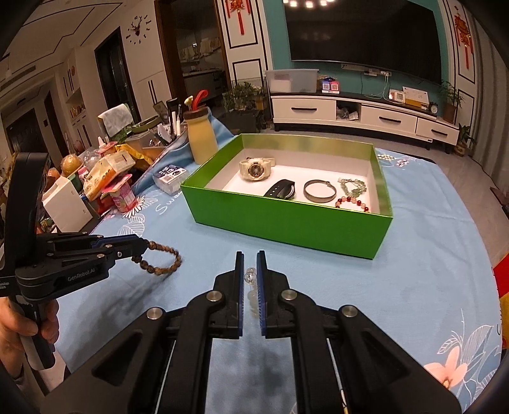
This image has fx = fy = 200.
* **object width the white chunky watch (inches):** 2.4
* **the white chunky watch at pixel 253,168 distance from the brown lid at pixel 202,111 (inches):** 7.7
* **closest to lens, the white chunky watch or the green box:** green box
